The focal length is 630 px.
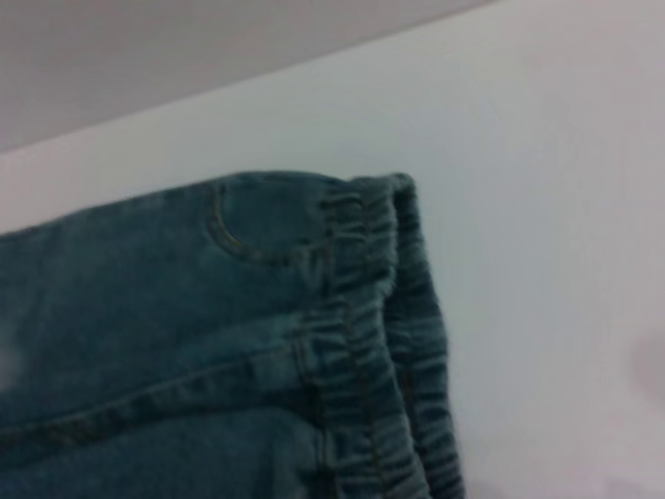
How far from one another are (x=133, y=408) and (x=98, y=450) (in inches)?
1.06

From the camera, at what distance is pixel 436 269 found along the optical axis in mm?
329

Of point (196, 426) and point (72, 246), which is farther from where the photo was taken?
point (72, 246)

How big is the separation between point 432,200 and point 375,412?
0.133 m

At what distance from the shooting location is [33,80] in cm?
44.4

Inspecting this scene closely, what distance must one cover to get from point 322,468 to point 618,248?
175mm

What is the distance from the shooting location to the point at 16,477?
0.322 meters

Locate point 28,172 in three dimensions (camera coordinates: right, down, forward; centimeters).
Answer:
(-23.5, -5.9, 48.0)

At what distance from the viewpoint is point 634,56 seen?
0.376 meters

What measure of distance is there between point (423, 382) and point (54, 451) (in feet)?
0.624

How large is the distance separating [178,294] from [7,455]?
0.119 meters

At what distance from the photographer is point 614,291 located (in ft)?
0.973

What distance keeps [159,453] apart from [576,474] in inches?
7.28

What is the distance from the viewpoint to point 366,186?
34.4 centimetres

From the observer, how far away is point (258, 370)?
0.293 meters

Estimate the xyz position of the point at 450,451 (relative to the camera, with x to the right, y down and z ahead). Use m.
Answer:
(0.048, 0.087, 0.272)

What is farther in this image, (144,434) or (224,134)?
(224,134)

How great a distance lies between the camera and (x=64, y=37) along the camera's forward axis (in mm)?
418

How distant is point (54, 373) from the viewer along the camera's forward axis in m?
0.355

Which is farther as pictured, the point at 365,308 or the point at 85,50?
the point at 85,50

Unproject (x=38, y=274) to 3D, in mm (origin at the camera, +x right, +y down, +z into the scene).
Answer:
(-193, 16, 408)
